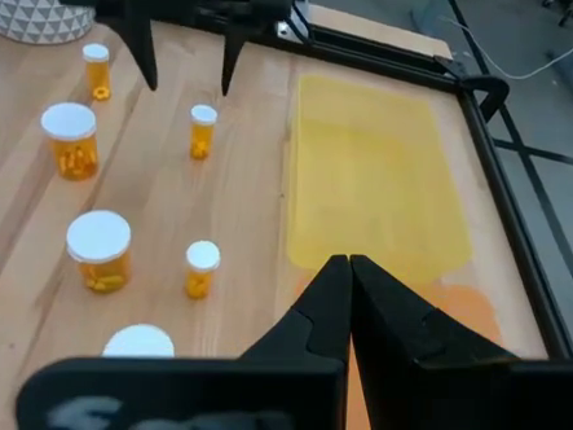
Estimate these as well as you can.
[request] Pushing the white cap at pixel [98, 237] from its right side in the image, would it travel toward the middle or the edge of the photo?
A) the middle
B) the edge
[reply] B) the edge
[request] With scissors working down from the picture's top, which of the medicine bottle at pixel [69, 119] or the white cap at pixel [98, 237] do they reach first?
A) the medicine bottle
B) the white cap
[reply] A) the medicine bottle
[request] To centre the medicine bottle at pixel [69, 119] in view, should the wrist camera pan right or left?
A) right
B) left
[reply] B) left
[request] If this photo were mirrored left to right, would the medicine bottle at pixel [69, 119] end up on the left half?
A) yes
B) no
[reply] B) no
